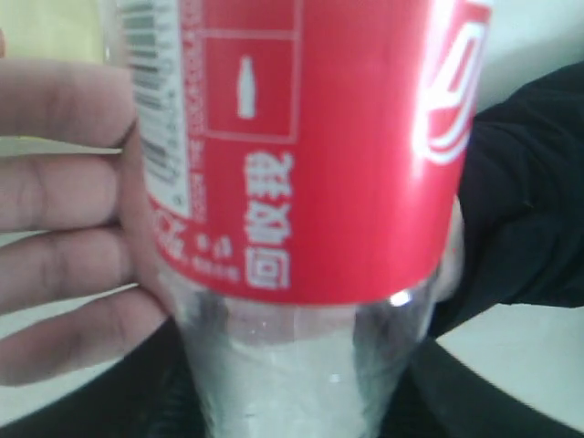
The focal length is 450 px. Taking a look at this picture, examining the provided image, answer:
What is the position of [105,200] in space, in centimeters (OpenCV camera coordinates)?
(-5.4, 0.0, 13.1)

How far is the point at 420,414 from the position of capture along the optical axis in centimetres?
7.0

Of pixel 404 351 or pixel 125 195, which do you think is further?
pixel 125 195

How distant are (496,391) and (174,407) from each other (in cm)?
5.2

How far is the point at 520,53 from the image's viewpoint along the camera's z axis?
0.319 m

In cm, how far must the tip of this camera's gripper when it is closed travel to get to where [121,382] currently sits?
5.5

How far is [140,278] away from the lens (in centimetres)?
14.1

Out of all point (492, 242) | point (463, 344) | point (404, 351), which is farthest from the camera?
point (463, 344)

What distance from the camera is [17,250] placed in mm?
124

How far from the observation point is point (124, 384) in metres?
0.071

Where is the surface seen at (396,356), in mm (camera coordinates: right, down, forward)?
(20, 30, 86)

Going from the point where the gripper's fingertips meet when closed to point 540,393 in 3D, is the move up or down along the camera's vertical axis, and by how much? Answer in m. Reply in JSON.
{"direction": "down", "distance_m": 0.139}

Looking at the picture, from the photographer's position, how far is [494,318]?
13.76 inches

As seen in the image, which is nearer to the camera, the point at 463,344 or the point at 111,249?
the point at 111,249

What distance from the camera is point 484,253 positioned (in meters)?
0.183

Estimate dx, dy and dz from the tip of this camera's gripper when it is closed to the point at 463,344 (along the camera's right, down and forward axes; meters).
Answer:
(0.127, 0.077, 0.218)

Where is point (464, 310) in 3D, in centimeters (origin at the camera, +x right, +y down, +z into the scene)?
(7.3, 4.7, 19.1)

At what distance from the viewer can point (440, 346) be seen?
0.086 metres

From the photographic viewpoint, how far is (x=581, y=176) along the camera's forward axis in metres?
0.197

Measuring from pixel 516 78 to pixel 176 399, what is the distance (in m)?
0.325

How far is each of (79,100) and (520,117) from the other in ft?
0.677

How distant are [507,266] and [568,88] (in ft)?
0.390

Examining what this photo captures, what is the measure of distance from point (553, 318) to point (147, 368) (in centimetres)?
40.4

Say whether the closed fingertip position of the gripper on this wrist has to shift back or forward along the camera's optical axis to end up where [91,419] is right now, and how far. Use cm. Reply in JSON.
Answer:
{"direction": "back", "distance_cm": 5.9}

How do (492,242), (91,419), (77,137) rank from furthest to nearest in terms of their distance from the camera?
(492,242), (77,137), (91,419)

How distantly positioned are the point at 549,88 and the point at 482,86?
0.061 meters
